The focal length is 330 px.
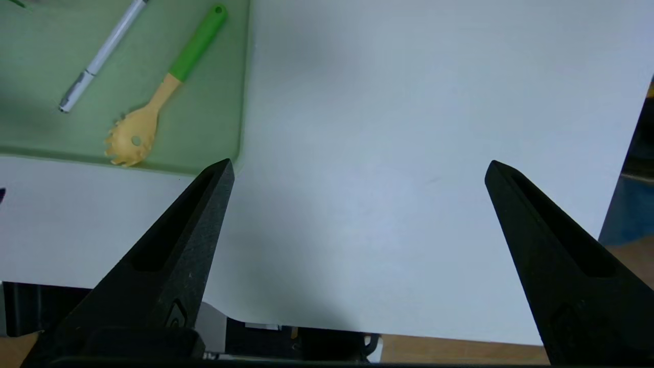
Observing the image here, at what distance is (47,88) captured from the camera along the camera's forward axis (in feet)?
1.020

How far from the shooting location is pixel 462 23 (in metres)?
0.316

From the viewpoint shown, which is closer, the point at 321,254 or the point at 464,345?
the point at 321,254

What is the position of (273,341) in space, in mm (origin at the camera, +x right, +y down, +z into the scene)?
(-87, 240, 510)

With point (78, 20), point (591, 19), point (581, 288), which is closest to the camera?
point (581, 288)

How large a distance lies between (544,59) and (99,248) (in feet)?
1.634

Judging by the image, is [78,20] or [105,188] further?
[105,188]

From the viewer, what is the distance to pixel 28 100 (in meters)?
0.312

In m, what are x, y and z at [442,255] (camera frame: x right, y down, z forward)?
(0.126, 0.077, 0.370)

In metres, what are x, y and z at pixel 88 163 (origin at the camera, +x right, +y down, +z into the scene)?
(-0.237, -0.022, 0.323)

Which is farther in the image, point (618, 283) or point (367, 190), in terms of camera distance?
point (367, 190)

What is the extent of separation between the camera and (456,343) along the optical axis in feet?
4.419

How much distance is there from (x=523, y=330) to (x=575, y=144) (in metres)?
0.226

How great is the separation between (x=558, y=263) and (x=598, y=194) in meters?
0.374

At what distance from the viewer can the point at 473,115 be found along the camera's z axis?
1.103 ft

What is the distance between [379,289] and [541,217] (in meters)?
0.303

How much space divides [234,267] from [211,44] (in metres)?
0.228

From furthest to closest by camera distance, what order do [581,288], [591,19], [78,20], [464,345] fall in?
[464,345] > [591,19] > [78,20] > [581,288]

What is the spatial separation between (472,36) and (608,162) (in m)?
0.205

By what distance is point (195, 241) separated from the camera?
86 millimetres

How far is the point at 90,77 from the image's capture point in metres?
0.307

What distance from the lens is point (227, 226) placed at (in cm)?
35.1

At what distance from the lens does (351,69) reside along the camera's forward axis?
12.64 inches
